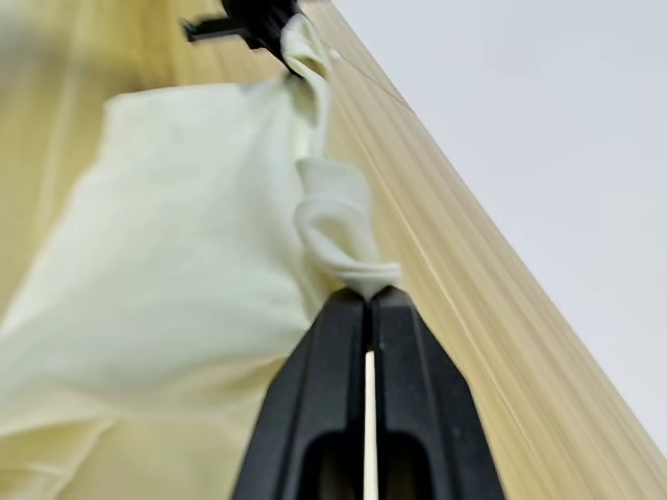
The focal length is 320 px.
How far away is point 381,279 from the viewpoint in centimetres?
8.3

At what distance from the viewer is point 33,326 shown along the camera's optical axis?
0.591 ft

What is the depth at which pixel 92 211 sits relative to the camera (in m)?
0.227

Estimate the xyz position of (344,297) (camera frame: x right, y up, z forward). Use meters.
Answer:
(0.001, -0.008, 0.080)

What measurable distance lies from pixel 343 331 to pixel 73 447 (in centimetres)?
19.4

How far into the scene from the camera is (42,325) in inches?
7.13

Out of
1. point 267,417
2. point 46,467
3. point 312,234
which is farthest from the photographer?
point 46,467

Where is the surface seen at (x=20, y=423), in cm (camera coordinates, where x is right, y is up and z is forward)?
(-16.2, -7.9, 15.5)

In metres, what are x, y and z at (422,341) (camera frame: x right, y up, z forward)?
(0.017, -0.016, 0.066)

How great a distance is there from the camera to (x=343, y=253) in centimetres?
8.6

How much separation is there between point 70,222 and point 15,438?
0.135 m

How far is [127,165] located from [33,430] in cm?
19.2

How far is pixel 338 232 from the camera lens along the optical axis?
0.087m

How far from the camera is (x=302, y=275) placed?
0.095 metres

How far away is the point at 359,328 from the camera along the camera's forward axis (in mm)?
71

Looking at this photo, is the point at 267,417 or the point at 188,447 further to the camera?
the point at 188,447

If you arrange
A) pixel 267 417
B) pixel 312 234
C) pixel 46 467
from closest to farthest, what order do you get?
pixel 267 417 → pixel 312 234 → pixel 46 467

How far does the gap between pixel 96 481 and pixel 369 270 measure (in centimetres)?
19.9

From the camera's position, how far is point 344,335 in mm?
69

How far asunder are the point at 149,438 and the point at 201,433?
2.9cm

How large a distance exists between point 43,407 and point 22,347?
3.6 cm

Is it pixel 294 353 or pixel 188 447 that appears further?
pixel 188 447
